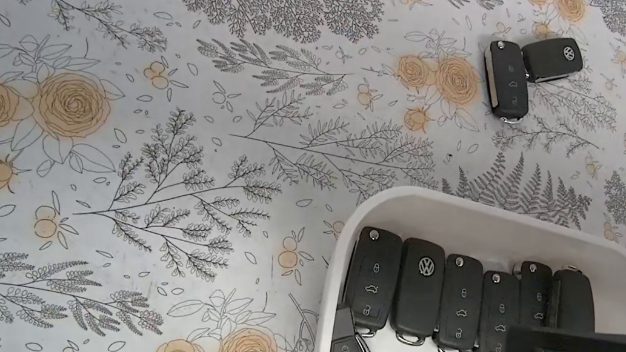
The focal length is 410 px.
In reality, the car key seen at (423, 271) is 3.3 centimeters wide.
